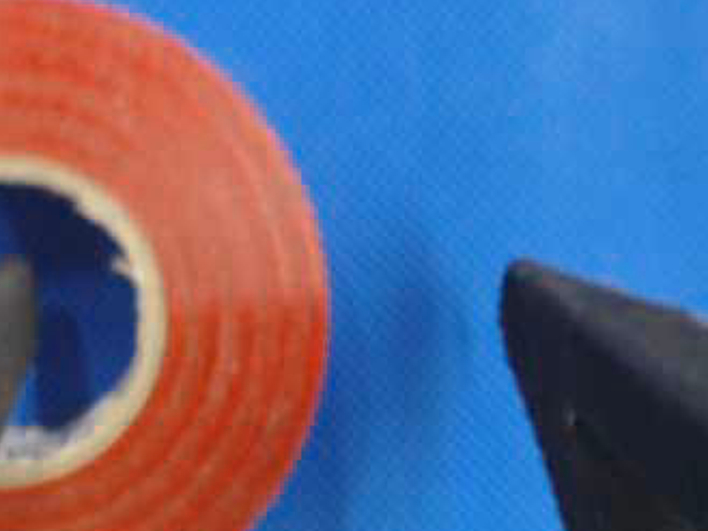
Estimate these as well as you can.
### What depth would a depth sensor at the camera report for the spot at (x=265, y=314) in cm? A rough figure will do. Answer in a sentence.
The spot at (x=265, y=314) lies at roughly 16 centimetres from the camera.

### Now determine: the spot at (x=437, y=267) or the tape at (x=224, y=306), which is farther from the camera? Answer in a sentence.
Of the spot at (x=437, y=267) and the tape at (x=224, y=306), the one with the larger depth is the spot at (x=437, y=267).

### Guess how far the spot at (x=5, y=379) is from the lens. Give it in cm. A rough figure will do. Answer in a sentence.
The camera is separated from the spot at (x=5, y=379) by 16 centimetres.

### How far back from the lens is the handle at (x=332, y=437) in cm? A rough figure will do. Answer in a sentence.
This image doesn't seem to have a handle in it.

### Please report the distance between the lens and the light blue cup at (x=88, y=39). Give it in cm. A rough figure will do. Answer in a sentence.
The camera can't see the light blue cup from here.

